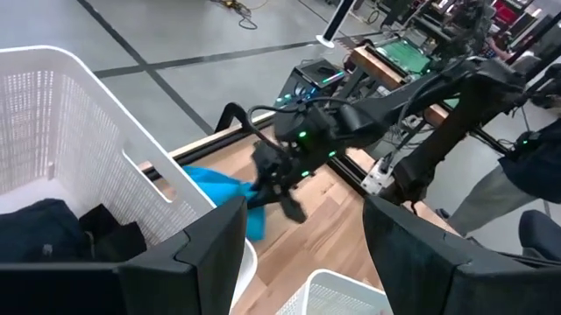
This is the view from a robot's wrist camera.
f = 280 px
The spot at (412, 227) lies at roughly 78 millimetres from the camera.
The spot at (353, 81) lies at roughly 1810 millimetres from the camera.
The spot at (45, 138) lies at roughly 347 millimetres from the camera.
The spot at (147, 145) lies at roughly 288 millimetres from the camera.
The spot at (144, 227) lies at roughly 349 millimetres from the camera.
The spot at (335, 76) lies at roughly 2166 millimetres from the camera.
